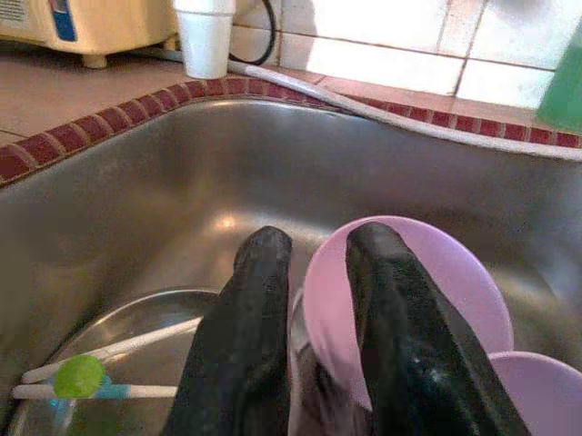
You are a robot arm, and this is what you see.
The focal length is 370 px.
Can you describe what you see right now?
I see my two dark gripper fingers over a metal sink holding pink dishware and some thin white sticks, with a white cup on the tiled counter behind it.
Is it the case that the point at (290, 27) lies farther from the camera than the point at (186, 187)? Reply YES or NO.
YES
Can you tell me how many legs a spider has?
A spider has eight legs.
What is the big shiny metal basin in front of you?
A sink
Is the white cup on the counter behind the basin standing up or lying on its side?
It is standing up.
